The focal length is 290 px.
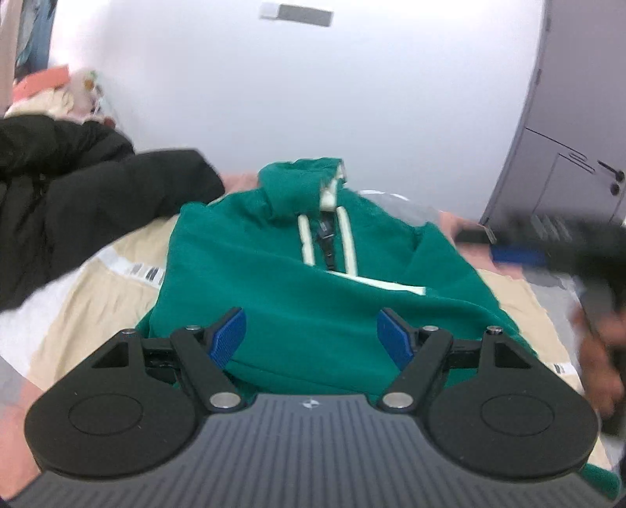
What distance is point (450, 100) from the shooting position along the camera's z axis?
4.145 ft

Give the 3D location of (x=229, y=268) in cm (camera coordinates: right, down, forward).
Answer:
(-9.0, 2.6, 30.3)

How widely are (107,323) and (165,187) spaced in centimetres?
24.9

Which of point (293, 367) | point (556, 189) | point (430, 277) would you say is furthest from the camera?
point (556, 189)

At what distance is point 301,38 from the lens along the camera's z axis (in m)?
1.109

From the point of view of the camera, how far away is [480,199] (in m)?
1.572

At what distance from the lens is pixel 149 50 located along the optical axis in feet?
3.353

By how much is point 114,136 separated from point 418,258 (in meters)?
0.670

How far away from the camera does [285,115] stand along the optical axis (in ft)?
4.329

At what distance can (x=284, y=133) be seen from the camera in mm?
1370

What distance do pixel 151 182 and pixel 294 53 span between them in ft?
3.618

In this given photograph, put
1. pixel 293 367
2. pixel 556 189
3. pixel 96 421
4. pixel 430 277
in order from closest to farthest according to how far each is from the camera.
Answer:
pixel 96 421 → pixel 293 367 → pixel 430 277 → pixel 556 189

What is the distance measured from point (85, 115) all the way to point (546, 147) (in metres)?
2.374

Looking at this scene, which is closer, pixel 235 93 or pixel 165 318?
pixel 165 318

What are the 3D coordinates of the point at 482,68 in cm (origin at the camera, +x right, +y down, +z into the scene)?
(90.1, -93.7, 113.9)

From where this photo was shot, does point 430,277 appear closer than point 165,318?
No

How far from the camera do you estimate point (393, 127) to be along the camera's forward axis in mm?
1360

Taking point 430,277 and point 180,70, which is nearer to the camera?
point 430,277

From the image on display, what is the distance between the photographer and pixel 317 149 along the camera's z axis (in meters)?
1.419

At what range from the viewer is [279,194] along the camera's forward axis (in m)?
0.473

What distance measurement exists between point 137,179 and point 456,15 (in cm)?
157.7

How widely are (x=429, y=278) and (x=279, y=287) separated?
228 mm

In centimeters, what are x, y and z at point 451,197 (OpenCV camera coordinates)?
(81.1, -27.5, 156.8)
